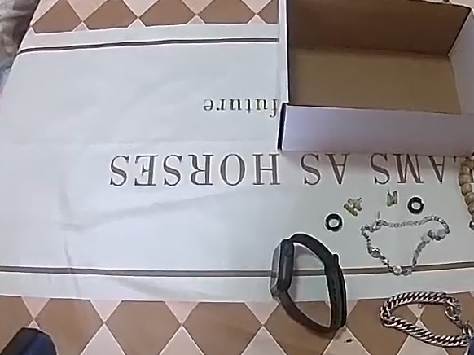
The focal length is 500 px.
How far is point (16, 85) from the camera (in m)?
0.445
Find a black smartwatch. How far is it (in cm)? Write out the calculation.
Pixel: (284, 259)
Edges: (307, 234), (307, 327)
Span in pixels = 327 - 234 = 93 px
Real span ≈ 6.9 cm
Depth = focal length · real span / span in pixels = 500 · 6.9 / 93 = 37.1 cm
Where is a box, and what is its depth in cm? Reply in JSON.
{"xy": [375, 72], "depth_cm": 45.4}
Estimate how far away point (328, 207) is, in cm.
40.0
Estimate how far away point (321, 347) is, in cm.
35.5
